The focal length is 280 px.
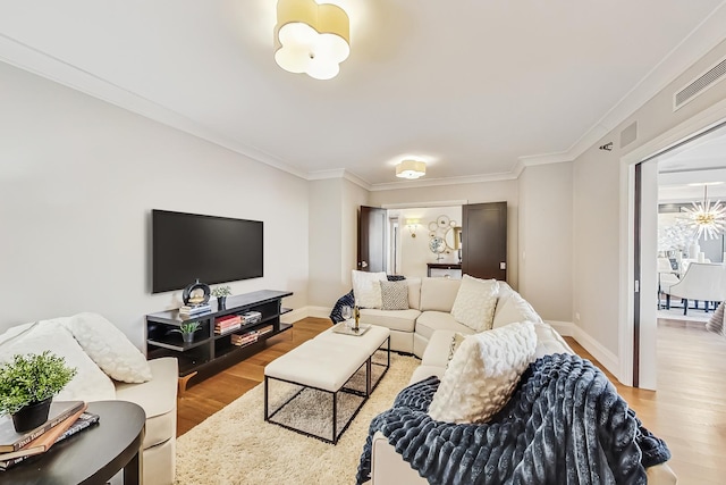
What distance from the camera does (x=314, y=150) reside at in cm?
372

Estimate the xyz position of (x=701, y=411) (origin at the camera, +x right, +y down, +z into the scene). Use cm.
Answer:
(258, 129, 211)

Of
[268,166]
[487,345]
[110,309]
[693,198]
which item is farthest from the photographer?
[693,198]

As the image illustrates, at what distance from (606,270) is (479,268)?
2.01 meters

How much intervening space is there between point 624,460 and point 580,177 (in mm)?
3811

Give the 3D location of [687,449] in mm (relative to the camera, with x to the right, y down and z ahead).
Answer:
(2039, 1296, 1738)

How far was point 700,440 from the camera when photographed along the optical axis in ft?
5.94

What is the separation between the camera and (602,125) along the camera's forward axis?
112 inches

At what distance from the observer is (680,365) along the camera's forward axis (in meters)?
2.88

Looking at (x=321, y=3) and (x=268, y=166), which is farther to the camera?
(x=268, y=166)

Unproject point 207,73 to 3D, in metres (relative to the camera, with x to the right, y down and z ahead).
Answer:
(-1.16, -1.25, 2.06)

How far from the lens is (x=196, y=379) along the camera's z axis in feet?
8.54

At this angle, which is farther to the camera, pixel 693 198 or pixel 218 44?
pixel 693 198

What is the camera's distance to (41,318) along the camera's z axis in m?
1.93

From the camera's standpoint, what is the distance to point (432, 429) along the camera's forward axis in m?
1.04

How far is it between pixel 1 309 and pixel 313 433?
84.7 inches

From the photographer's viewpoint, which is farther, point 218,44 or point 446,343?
point 446,343

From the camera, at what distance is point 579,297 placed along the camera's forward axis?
362 centimetres

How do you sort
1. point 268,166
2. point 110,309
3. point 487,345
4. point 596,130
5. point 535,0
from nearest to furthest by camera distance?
point 487,345
point 535,0
point 110,309
point 596,130
point 268,166

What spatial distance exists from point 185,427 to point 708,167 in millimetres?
6985

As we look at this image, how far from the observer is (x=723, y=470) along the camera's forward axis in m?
1.57

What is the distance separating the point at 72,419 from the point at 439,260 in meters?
7.65

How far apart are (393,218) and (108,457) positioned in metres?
7.51
